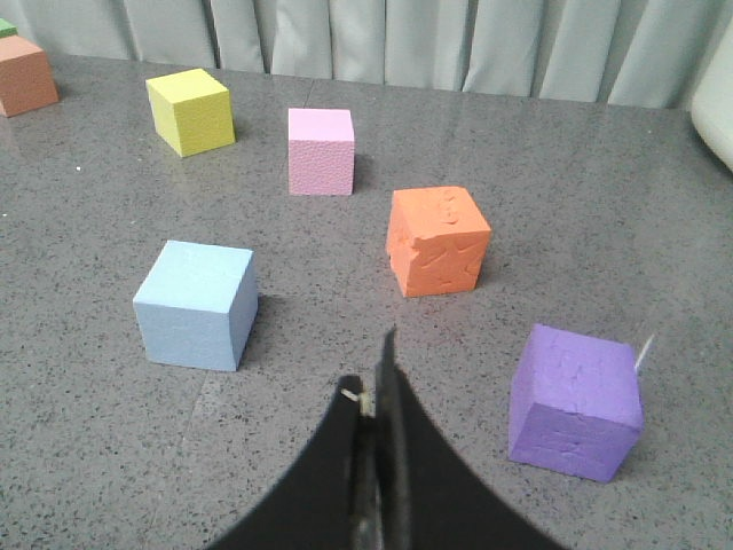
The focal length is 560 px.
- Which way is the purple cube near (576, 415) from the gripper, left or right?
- right
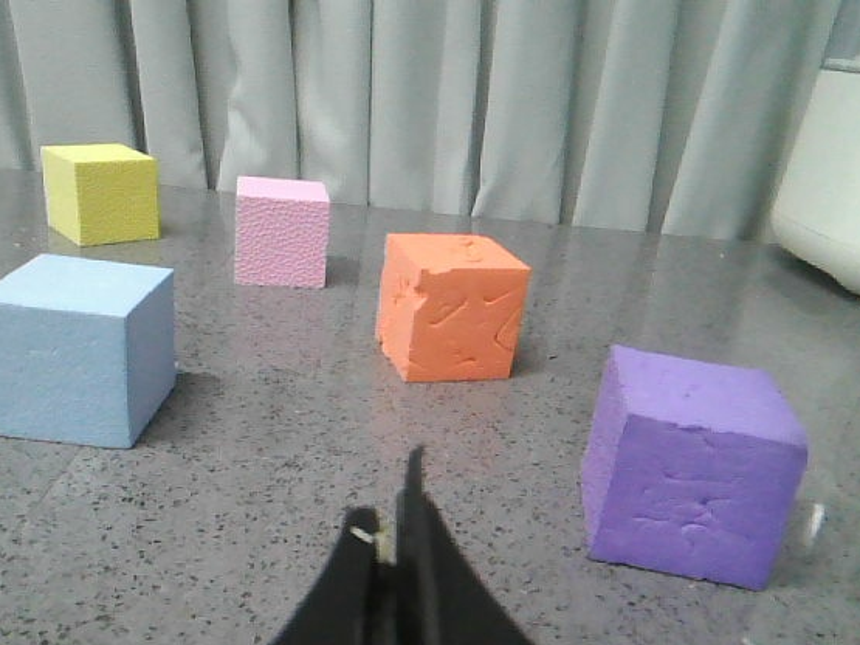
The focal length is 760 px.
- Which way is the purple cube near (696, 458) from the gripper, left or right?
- right
